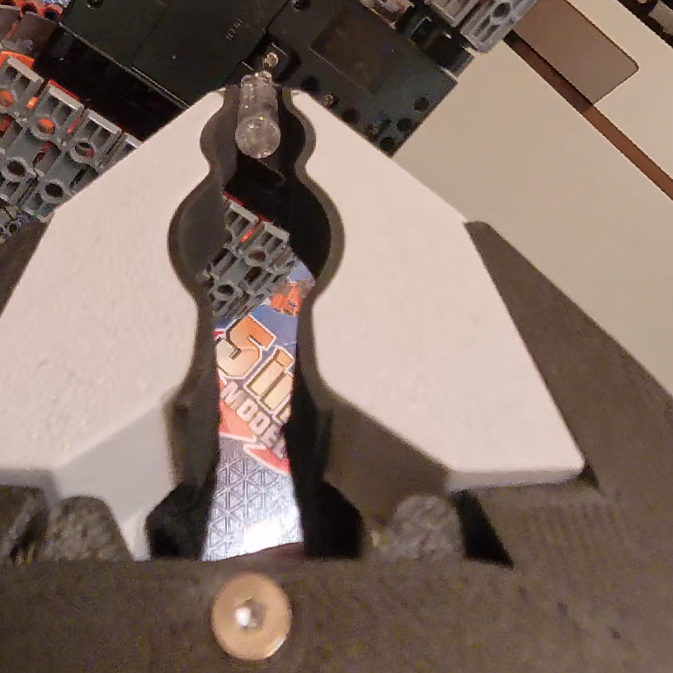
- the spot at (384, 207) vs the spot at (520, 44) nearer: the spot at (384, 207)
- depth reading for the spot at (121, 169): 9.9 cm
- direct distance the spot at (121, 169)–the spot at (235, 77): 8.5 cm
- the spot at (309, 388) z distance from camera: 7.6 cm
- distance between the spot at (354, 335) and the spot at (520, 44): 50.7 cm
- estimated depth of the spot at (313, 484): 24.0 cm
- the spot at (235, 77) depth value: 17.1 cm
